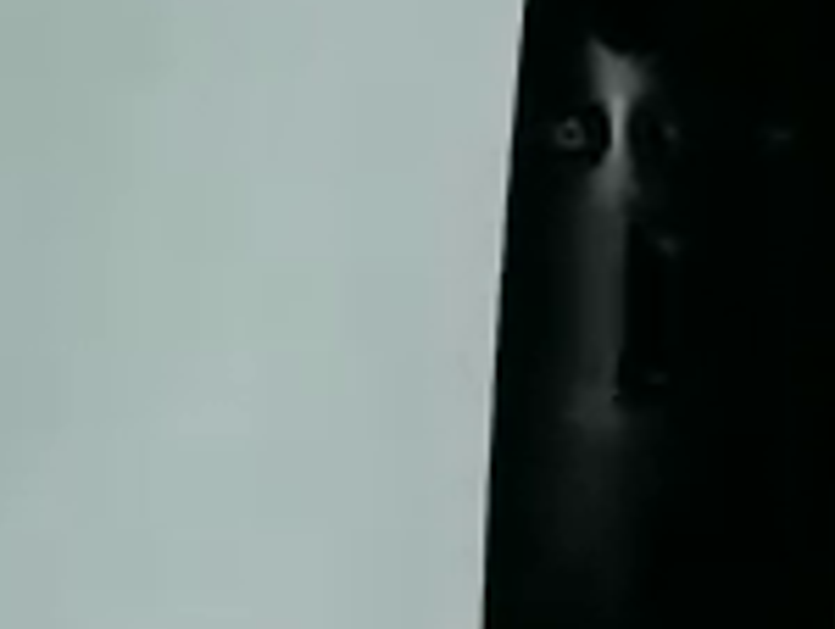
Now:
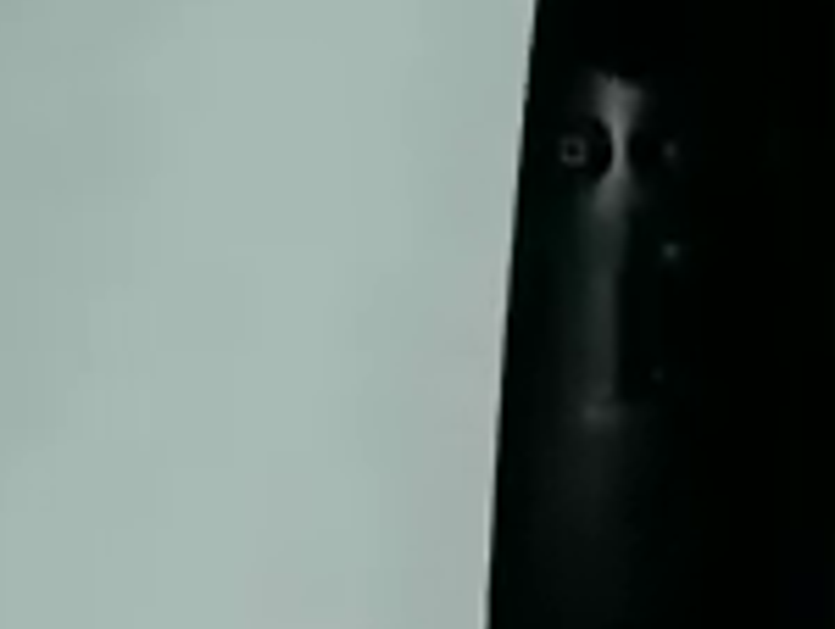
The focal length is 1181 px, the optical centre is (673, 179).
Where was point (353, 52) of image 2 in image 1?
out of view
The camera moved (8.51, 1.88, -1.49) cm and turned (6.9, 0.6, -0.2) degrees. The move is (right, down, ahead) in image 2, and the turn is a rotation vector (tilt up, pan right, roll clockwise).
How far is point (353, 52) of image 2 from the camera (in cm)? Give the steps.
Match in image 1: out of view, so can't triangulate
Depth ~ 16.3 cm
